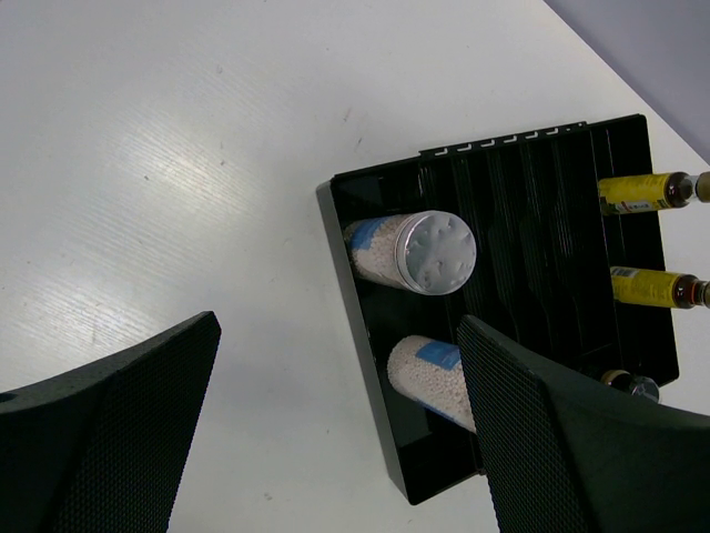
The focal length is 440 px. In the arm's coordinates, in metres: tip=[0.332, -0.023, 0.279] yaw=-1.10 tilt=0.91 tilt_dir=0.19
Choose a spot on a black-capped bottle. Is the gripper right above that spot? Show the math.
Black-capped bottle: at (625, 194)
Spot straight below the gripper: (253, 281)
Offset right in the picture ~ 0.386 m
Offset up in the picture ~ 0.092 m
Picture right, in the arm's axes = (cos(yaw), sin(yaw)) = (cos(-1.10), sin(-1.10)) = (0.454, -0.891)
Picture up, in the arm's axes = (-sin(yaw), cos(yaw)) = (0.891, 0.454)
Move = offset right * picture right + offset up * picture up = 0.386 * (0.454, -0.891) + 0.092 * (0.891, 0.454) = (0.257, -0.302) m
New position = tip + move = (0.332, -0.023) + (0.257, -0.302) = (0.589, -0.325) m
Length of the move = sqrt(0.257**2 + (-0.302)**2) = 0.397 m
Lined up (within 0.02 m)? 0.397 >= 0.02, so no
